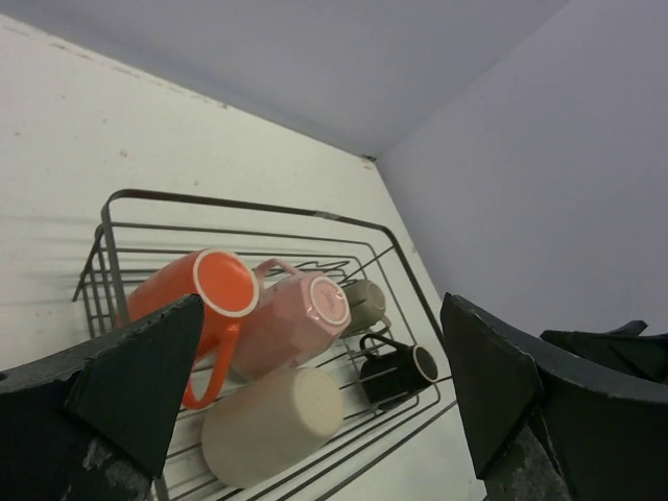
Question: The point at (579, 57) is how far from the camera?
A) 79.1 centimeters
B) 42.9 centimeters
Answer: A)

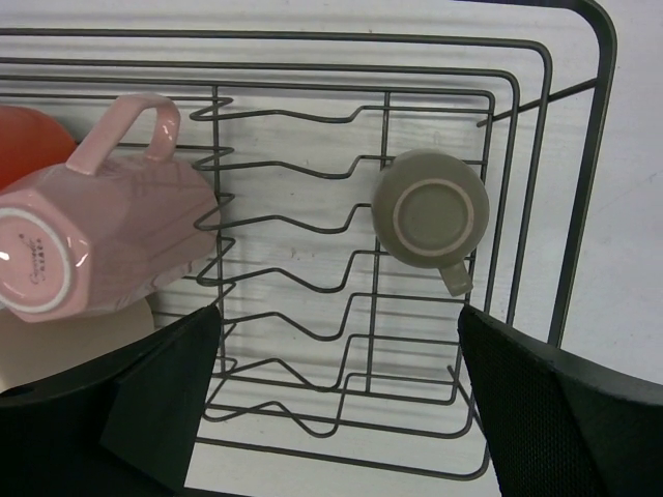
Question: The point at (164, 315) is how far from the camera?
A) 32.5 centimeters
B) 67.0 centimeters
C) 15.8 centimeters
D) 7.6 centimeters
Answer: A)

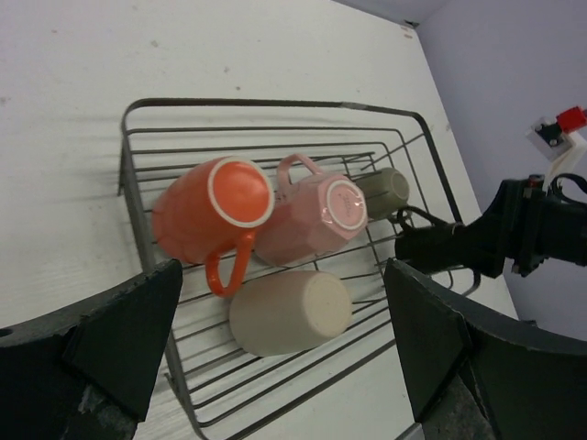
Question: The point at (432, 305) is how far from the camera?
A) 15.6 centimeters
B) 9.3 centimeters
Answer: B)

